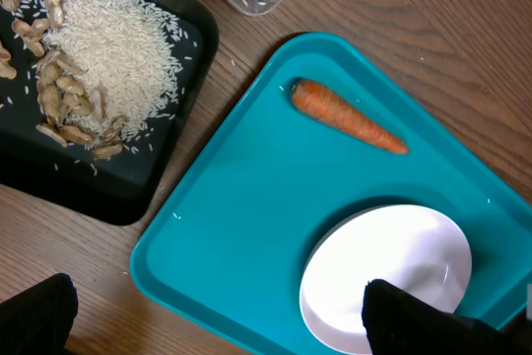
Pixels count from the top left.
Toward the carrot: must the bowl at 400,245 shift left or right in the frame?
left
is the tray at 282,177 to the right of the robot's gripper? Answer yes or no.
yes
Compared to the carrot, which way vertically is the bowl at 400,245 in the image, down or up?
down
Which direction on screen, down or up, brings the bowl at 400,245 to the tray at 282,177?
up
